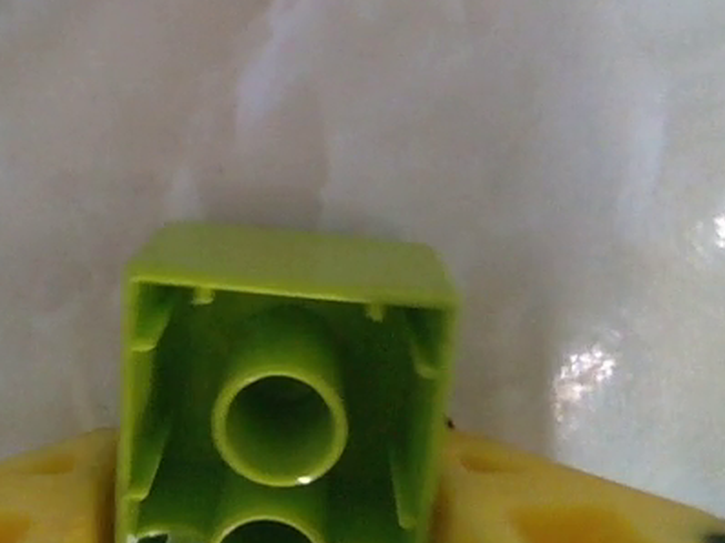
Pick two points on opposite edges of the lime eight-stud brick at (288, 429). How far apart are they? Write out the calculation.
True size ≈ 3.2 cm
Opposite edges: (122, 420), (440, 439)
Size in pixels = sqrt((440 - 122)^2 + (439 - 420)^2) = 319 px
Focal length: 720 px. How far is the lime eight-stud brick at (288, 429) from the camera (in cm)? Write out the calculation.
Depth = focal length * true size / size in pixels = 720 * 3.2 / 319 = 7.2 cm
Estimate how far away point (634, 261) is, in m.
0.09
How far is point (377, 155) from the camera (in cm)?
8.6
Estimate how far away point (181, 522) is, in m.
0.08
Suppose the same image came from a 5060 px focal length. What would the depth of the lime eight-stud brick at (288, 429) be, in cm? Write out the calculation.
Depth = focal length * true size / size in pixels = 5060 * 3.2 / 319 = 50.8 cm
